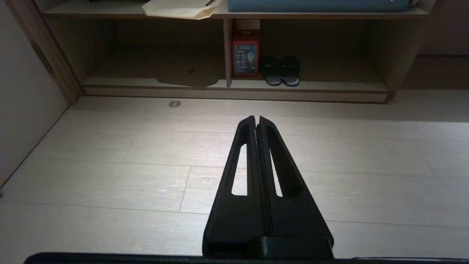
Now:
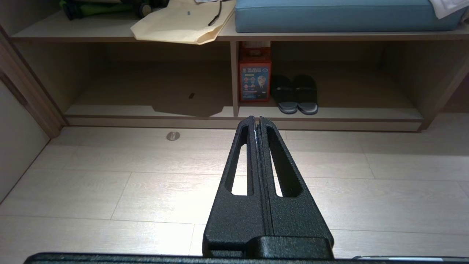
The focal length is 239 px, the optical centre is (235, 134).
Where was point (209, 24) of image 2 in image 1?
[206, 5]
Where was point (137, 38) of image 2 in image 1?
[147, 14]
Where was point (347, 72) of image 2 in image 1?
[328, 54]
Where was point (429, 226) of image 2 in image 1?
[382, 170]
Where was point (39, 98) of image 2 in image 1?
[62, 68]
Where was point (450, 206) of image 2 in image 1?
[401, 157]
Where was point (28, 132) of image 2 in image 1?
[52, 96]
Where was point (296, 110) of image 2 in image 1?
[281, 83]
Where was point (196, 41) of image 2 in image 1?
[195, 16]
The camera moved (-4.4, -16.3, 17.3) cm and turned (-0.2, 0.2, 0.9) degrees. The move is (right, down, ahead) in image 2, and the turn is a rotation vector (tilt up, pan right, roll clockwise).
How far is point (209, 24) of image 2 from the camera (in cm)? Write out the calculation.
In image 1: (206, 5)
Lens distortion: small
Without the rotation = (206, 5) rotated by (0.2, -0.2, -0.9) degrees = (203, 4)
Shift in y = 4 - 24 = -20 px
Pixels from centre = 4 - 134 = -130 px
Depth = (focal length · move down - pixels from centre · move ahead) / shift = (239 · (-16.3) - (-130) · 17.3) / (-20) = (-3895.7 - (-2249)) / (-20) = -1646.7 / (-20) = 82.3 cm
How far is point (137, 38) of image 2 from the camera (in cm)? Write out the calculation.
In image 1: (147, 14)
Lens distortion: small
Without the rotation = (147, 14) rotated by (0.2, -0.2, -0.9) degrees = (144, 14)
Shift in y = 14 - 38 = -24 px
Pixels from centre = 14 - 134 = -120 px
Depth = (focal length · move down - pixels from centre · move ahead) / shift = (239 · (-16.3) - (-120) · 17.3) / (-24) = (-3895.7 - (-2076)) / (-24) = -1819.7 / (-24) = 75.8 cm
